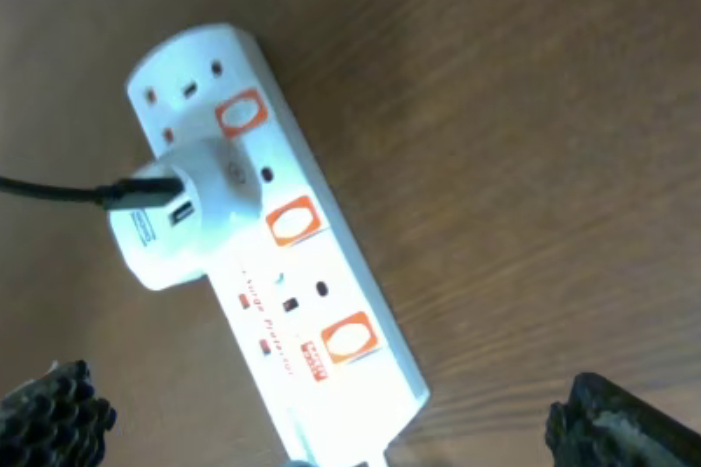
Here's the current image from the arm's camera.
How far in front of the end effector tip, along its axis, is the socket at (280,270) (centimetres)?
13.7 cm
Approach-axis distance from fingertips to the adapter at (170,217), please. In centimetres, please.
13.2 cm
Estimate depth: the red-marked rocker at (289,219). In centimetres, please.
24.4 cm
What's the lateral misalignment of the socket at (280,270) relative to the jaws (centimetres)?
Left: 2.5 cm
From the jaws, how far left or right is the red-marked rocker at (289,219) (centimetres)?
Left: 2.1 cm
